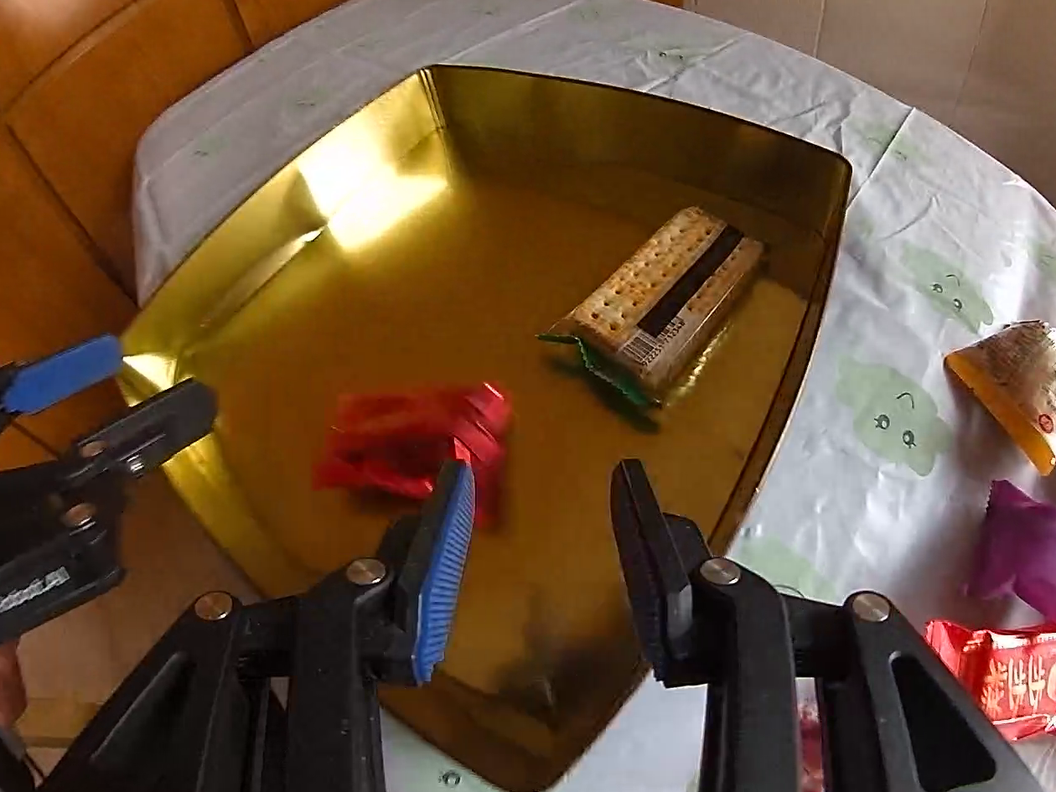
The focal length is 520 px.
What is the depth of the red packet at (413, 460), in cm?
19.4
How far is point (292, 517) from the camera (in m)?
0.190
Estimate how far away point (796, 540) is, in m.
0.161
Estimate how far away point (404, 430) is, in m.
0.181
